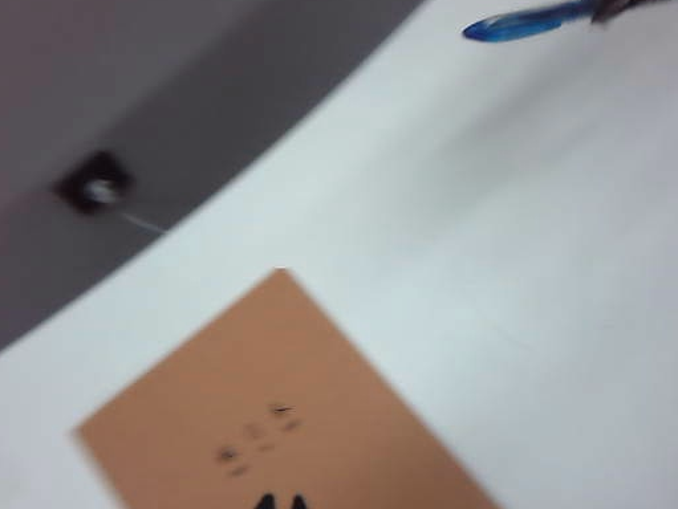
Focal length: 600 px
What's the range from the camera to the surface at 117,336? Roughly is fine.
It's about 42 centimeters away.
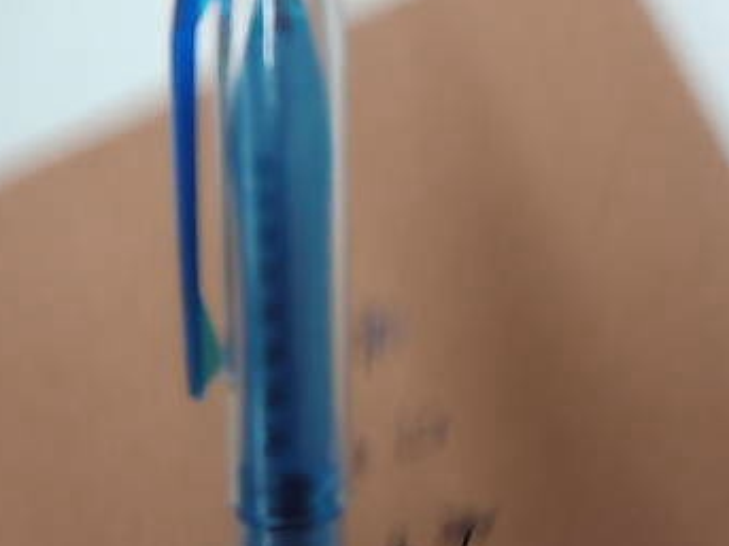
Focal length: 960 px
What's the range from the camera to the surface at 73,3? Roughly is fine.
It's about 23 centimeters away.
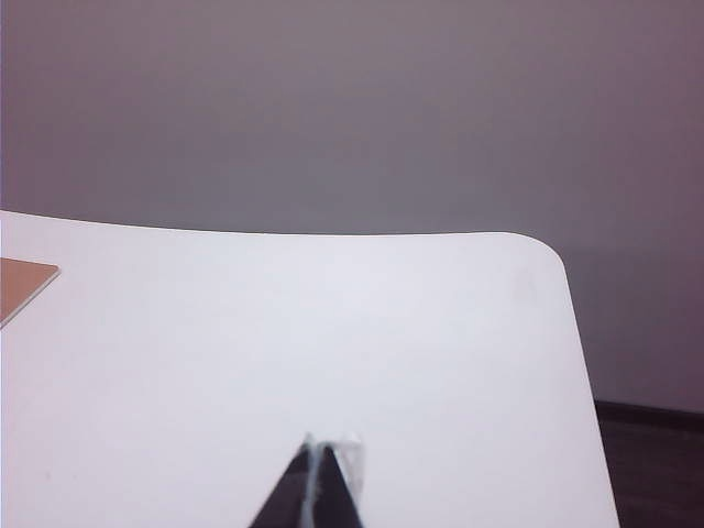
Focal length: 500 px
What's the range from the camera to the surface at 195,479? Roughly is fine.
It's about 30 centimeters away.
